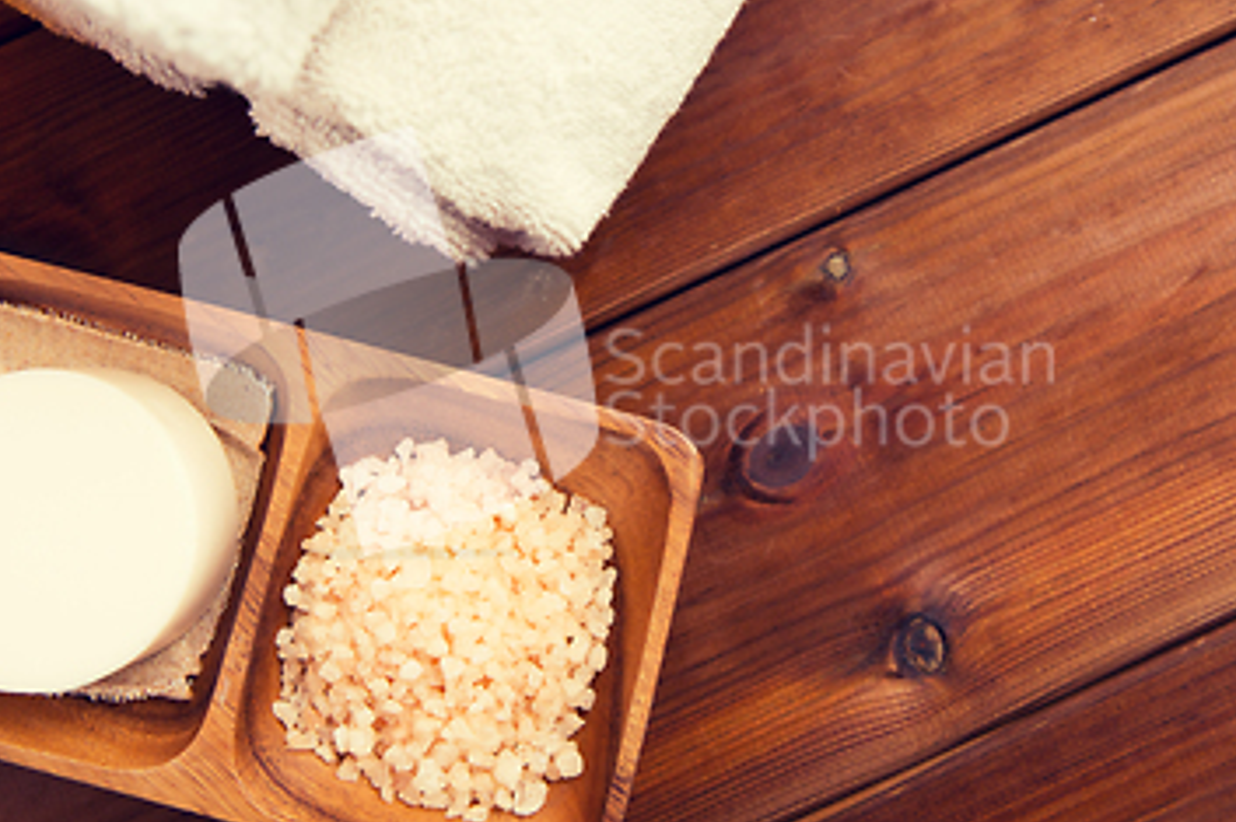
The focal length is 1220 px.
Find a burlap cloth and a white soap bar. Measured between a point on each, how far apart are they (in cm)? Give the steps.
Burlap cloth: at (145, 358), depth ≈ 24.9 cm
White soap bar: at (57, 526), depth ≈ 22.9 cm
Gap across the image ≈ 3.2 cm
Depth gap = 24.9 − 22.9 = 2.0 cm
Straight-line distance = √(gap across the image² + depth gap²) = √(3.2² + 2.0²) = 3.8 cm
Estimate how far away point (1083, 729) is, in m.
0.291
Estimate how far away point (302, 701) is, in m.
0.252
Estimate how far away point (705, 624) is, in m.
0.288
